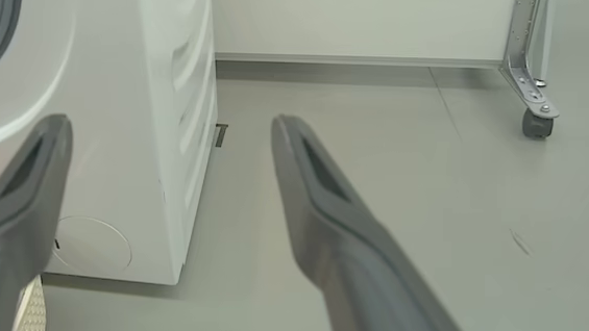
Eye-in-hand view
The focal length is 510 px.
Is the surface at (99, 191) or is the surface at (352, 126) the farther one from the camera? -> The surface at (352, 126).
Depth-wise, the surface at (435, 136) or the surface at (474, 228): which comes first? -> The surface at (474, 228).
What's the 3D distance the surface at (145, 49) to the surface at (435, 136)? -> About 28 inches.
